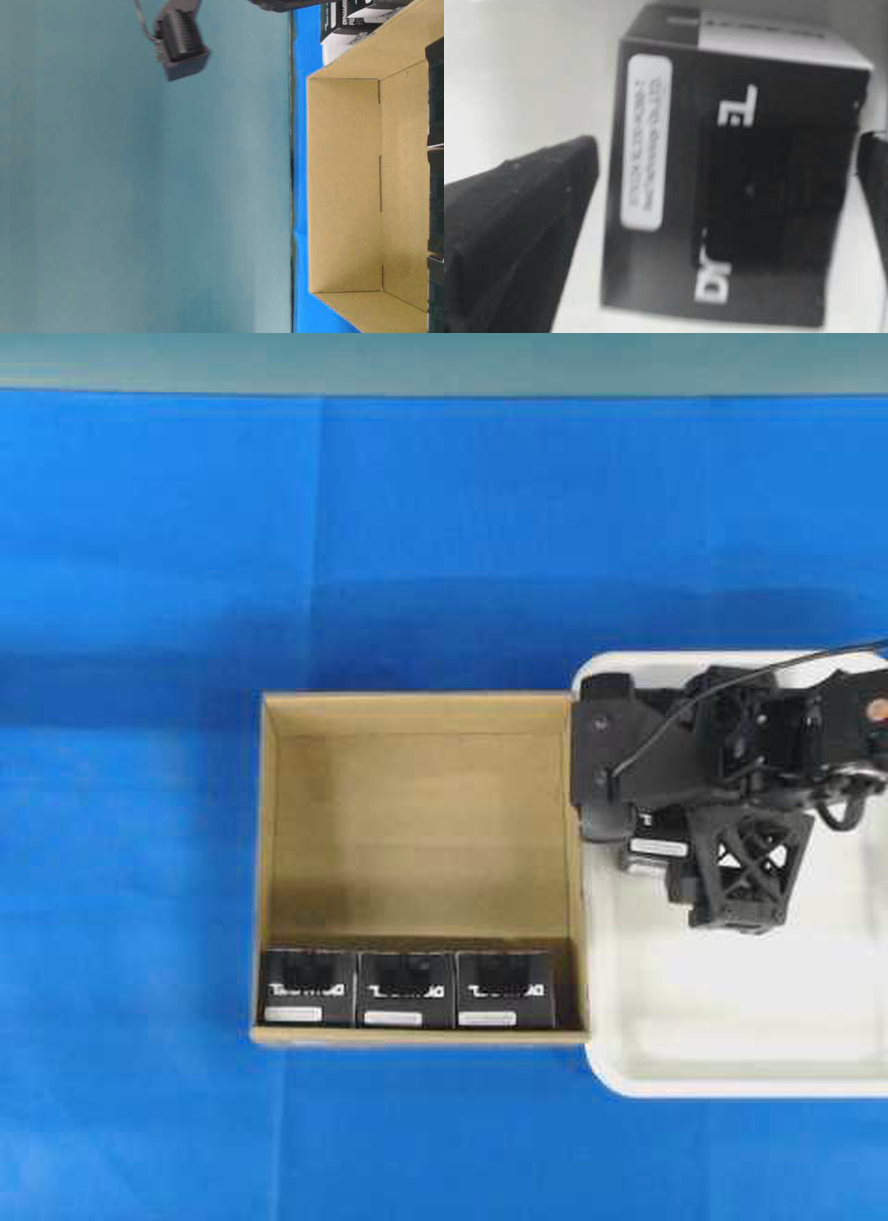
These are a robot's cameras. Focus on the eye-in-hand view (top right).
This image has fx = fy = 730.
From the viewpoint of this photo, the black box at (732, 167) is 13.9 cm away.
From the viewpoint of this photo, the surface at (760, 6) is 17.8 cm away.
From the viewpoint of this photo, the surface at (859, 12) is 17.8 cm away.
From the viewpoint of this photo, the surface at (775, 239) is 14.4 cm away.
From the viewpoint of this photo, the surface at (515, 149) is 19.7 cm away.
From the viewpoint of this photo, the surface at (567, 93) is 19.0 cm away.
